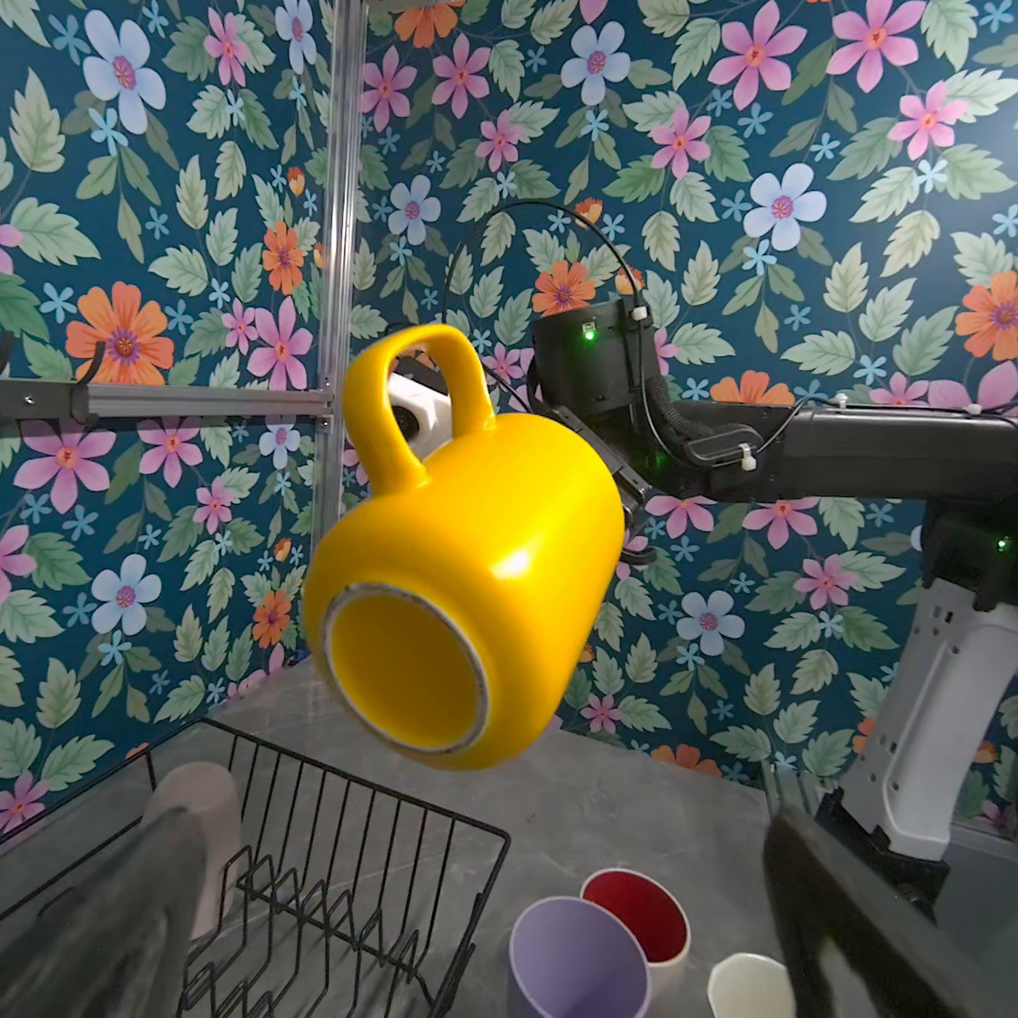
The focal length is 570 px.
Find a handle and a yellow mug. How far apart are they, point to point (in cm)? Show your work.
Handle: pixel (397, 472), depth ≈ 15.1 cm
Yellow mug: pixel (460, 574), depth ≈ 13.8 cm
Gap in the image plane ≈ 3.0 cm
Depth gap = 15.1 − 13.8 = 1.3 cm
Total distance = √(gap in the image plane² + depth gap²) = √(3.0² + 1.3²) = 3.3 cm
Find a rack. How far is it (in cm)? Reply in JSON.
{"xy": [363, 875], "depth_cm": 55.2}
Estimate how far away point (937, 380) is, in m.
0.662
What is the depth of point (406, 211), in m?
0.853
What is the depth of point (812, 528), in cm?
73.4
